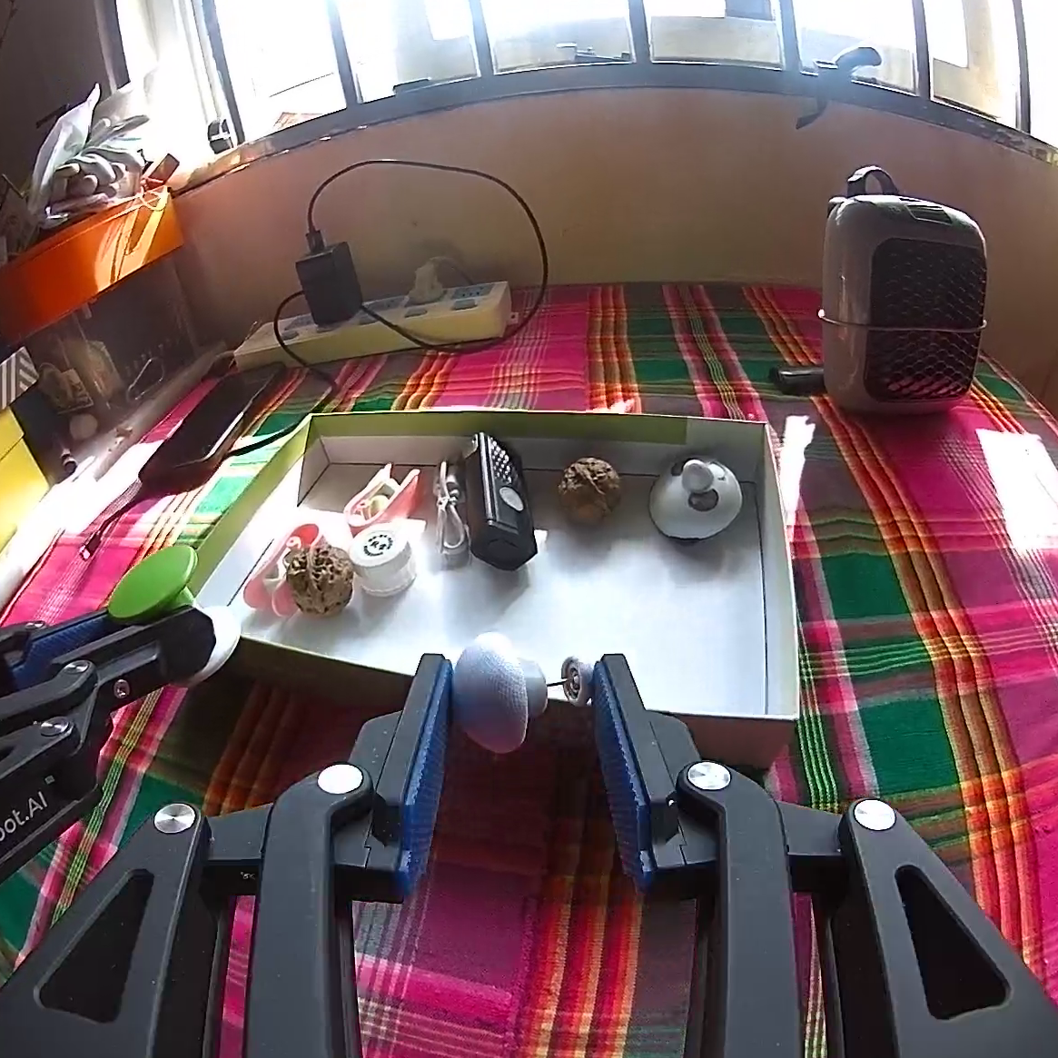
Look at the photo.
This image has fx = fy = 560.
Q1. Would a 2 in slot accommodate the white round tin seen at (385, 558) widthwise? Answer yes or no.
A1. Yes.

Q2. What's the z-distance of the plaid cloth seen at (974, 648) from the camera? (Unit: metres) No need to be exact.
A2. 0.16 m.

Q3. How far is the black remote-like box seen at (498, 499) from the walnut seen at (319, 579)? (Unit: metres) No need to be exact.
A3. 0.08 m.

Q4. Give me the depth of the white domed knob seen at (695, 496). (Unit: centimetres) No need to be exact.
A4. 22 cm.

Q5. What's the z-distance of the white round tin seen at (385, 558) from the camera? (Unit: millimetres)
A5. 226 mm.

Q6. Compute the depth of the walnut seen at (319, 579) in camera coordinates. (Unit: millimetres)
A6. 212 mm.

